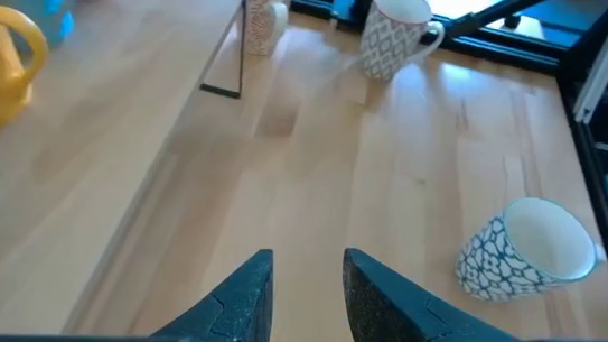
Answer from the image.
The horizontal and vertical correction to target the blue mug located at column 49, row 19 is 8 inches to the left and 4 inches up.
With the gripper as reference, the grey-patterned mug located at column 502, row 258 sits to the right.
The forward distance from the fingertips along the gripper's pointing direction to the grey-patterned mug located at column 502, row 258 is 8 inches.
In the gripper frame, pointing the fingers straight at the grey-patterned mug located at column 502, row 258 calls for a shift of 8 inches to the right and 4 inches down.
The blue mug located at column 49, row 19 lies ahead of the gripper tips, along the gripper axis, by 9 inches.
